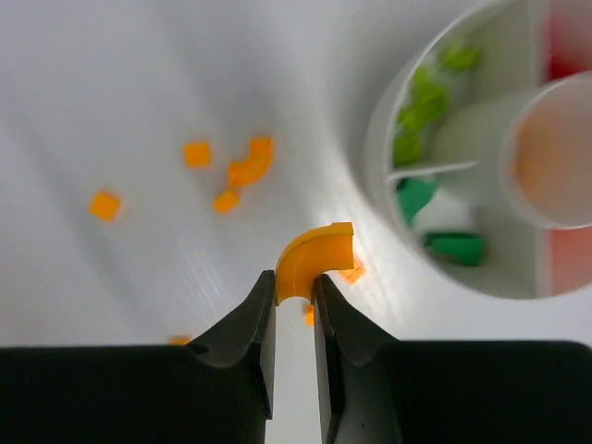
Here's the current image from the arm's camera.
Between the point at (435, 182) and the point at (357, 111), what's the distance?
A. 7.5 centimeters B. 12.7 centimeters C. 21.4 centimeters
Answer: A
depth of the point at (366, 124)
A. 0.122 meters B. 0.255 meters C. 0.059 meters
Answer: B
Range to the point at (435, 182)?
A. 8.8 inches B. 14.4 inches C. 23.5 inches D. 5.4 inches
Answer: A
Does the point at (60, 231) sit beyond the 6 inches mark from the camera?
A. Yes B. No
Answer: A
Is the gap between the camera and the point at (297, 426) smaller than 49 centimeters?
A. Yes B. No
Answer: A
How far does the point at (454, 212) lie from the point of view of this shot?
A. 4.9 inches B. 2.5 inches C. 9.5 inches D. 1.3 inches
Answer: C
